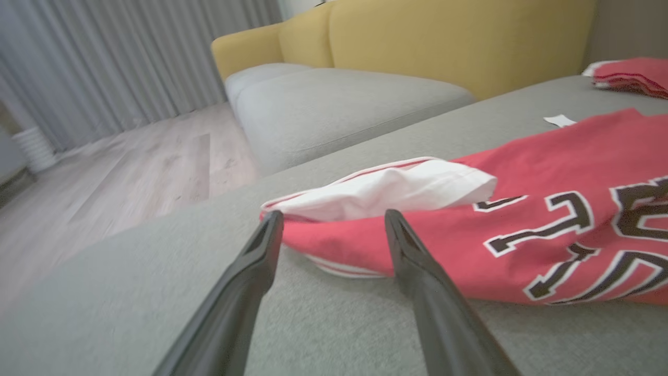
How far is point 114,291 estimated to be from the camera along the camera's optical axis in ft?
0.73

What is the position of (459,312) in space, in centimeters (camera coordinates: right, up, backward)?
(3.1, -2.8, -6.3)

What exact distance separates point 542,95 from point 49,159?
351.3 centimetres

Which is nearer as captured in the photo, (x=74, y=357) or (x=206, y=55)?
(x=74, y=357)

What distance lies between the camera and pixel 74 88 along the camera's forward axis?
2.60 m

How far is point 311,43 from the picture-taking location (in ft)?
5.39

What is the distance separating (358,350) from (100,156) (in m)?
2.96

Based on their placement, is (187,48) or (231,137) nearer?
(231,137)

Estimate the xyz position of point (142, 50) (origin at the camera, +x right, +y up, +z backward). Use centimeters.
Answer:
(-211.0, 163.4, -270.4)

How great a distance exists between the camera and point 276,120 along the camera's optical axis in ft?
2.23

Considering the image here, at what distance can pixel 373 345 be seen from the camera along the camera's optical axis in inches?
5.55

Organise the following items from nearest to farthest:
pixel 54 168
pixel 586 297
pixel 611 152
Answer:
pixel 586 297
pixel 611 152
pixel 54 168

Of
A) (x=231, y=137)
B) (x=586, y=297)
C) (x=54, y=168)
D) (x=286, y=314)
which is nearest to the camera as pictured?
(x=586, y=297)

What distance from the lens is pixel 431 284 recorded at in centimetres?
7.2

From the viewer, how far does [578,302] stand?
0.410 feet

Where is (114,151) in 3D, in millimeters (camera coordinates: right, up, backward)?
(-1993, 432, -2248)

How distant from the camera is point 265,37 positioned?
235.5 centimetres

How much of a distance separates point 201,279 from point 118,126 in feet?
12.28

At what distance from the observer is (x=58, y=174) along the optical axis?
201.5 cm

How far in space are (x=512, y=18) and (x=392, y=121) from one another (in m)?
0.36

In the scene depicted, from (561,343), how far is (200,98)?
3.74m

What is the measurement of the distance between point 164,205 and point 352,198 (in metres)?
1.29

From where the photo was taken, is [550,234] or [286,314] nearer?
[550,234]
